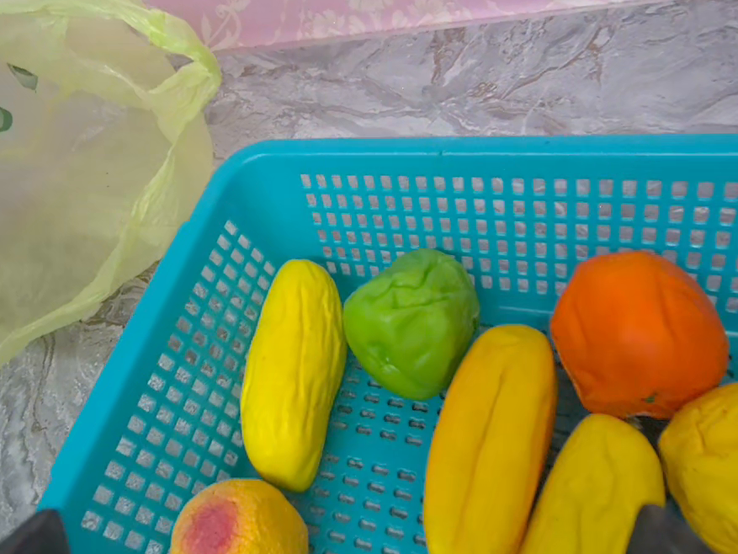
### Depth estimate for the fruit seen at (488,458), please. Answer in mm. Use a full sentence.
From the lens, the fruit seen at (488,458) is about 273 mm away.

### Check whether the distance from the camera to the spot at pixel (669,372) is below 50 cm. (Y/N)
Y.

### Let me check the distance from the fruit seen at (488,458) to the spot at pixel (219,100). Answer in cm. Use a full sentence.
The estimated distance from the spot at pixel (219,100) to the fruit seen at (488,458) is 44.8 cm.

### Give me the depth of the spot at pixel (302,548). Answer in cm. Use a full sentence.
The spot at pixel (302,548) appears at a camera distance of 29.0 cm.

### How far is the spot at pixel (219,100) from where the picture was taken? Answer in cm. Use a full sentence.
The spot at pixel (219,100) appears at a camera distance of 57.7 cm.

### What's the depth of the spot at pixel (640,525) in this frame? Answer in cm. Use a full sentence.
The distance from the camera to the spot at pixel (640,525) is 9.9 cm.

